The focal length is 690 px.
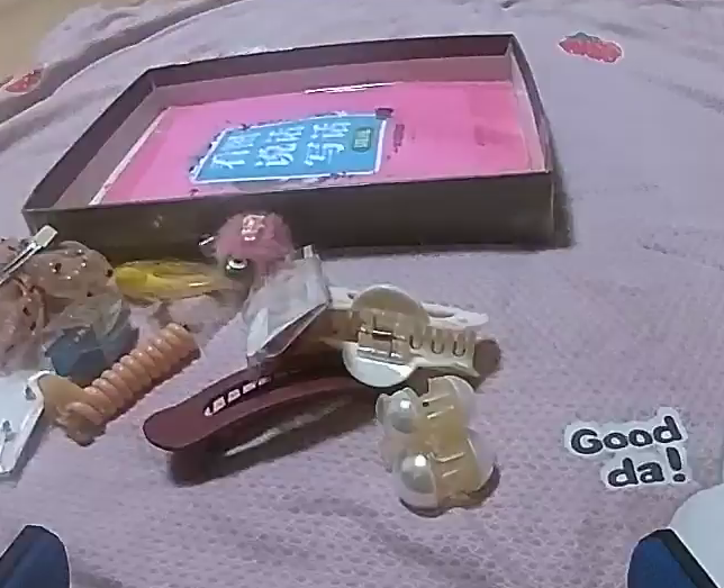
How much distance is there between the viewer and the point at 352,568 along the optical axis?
225 mm

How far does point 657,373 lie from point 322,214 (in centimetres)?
18.4

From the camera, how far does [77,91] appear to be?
0.617 metres

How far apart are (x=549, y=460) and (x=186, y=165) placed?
1.081ft

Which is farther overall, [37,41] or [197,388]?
[37,41]

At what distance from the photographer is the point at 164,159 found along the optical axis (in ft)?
1.589

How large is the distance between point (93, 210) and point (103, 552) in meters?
0.204

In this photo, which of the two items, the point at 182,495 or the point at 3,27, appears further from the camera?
the point at 3,27

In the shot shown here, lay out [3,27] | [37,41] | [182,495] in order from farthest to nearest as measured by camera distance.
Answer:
[3,27] > [37,41] > [182,495]

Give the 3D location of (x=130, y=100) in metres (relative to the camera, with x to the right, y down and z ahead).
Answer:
(-0.184, -0.158, 0.521)

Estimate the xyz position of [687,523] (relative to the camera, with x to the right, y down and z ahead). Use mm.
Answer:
(118, 81, 220)

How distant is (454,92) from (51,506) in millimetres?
403

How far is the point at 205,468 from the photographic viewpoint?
0.876ft

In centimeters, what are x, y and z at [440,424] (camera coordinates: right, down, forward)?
(2.8, 4.6, 24.0)

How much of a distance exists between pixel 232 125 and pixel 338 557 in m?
0.375

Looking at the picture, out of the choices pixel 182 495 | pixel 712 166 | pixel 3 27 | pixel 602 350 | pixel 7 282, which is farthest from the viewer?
pixel 3 27

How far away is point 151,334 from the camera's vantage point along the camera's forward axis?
33.6 cm

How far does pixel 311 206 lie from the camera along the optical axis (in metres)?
0.355

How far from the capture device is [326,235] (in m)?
0.366

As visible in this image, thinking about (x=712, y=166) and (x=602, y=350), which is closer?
(x=602, y=350)

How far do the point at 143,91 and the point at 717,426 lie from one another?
0.491m

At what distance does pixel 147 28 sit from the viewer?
0.731 metres

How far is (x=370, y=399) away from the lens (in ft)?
0.943
